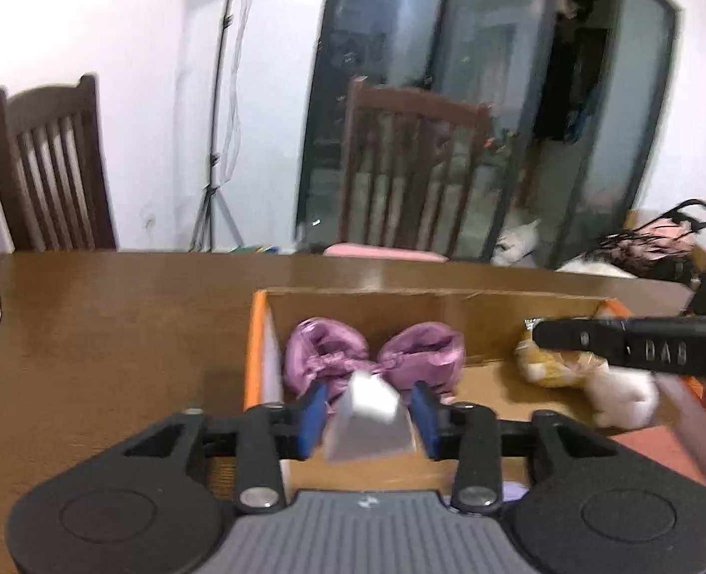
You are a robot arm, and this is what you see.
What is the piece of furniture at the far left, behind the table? A dark wooden chair
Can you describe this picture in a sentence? A black gripper with blue tips is at a pale wedge-shaped object above an open box of assorted items on a brown table, with wooden chairs and glass doors behind.
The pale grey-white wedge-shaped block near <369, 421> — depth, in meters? 0.134 metres
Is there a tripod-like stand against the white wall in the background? Yes, a thin black stand with spread legs is in front of the white wall.
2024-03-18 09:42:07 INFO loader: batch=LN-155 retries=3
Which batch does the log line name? The log line names batch LN-155.
